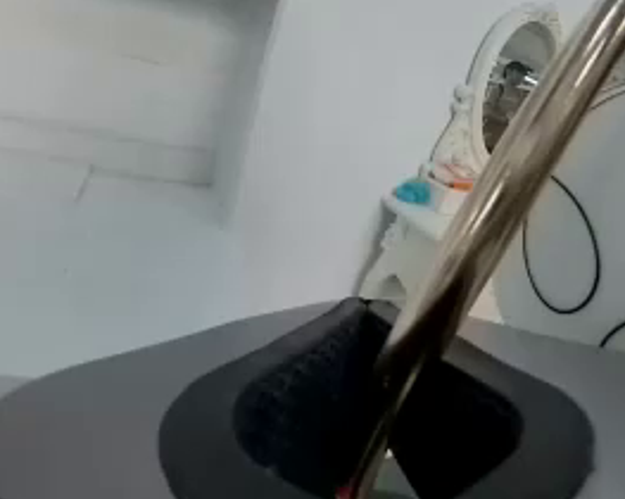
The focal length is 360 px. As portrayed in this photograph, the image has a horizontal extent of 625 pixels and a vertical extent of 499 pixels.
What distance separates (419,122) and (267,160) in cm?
51.5

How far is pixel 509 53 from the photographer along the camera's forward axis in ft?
3.489

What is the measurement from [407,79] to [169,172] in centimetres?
72.5

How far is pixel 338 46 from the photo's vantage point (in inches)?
32.53

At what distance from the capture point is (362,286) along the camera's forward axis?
1.354 meters

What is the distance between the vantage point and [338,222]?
114.9 centimetres

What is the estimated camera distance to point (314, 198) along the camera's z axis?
1062 millimetres

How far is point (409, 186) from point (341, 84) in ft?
1.435

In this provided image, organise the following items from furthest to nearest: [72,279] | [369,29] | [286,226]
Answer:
[286,226] > [369,29] > [72,279]

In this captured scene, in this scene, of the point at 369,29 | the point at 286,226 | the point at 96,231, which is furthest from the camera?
the point at 286,226

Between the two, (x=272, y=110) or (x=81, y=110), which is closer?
(x=81, y=110)

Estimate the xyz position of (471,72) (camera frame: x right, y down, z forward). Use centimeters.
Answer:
(54.3, -57.8, 103.0)

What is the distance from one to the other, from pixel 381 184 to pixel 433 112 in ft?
0.975

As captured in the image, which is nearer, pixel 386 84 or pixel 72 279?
pixel 72 279

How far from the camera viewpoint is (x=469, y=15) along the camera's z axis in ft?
3.004

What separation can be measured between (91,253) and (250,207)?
50.1 centimetres

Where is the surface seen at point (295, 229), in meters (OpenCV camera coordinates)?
(-0.050, -0.059, 1.095)

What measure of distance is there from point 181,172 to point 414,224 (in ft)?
2.267

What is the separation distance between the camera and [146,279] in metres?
0.548

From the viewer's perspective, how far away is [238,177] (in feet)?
2.293

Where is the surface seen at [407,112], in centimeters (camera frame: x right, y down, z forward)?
(29.5, -41.6, 102.8)

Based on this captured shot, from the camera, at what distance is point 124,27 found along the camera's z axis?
0.642m

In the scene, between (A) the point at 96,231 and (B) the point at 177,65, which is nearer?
(A) the point at 96,231
